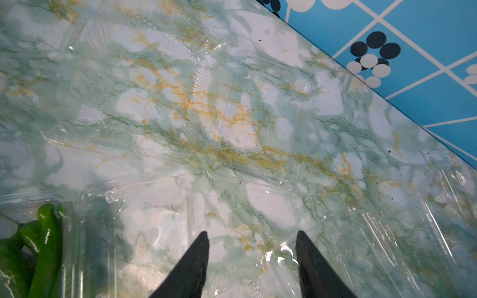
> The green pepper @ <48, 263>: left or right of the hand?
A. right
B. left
B. left
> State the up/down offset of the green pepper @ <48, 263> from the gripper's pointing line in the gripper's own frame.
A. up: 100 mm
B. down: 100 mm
B. down: 100 mm
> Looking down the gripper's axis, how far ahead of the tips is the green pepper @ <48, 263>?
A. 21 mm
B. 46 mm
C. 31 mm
B. 46 mm
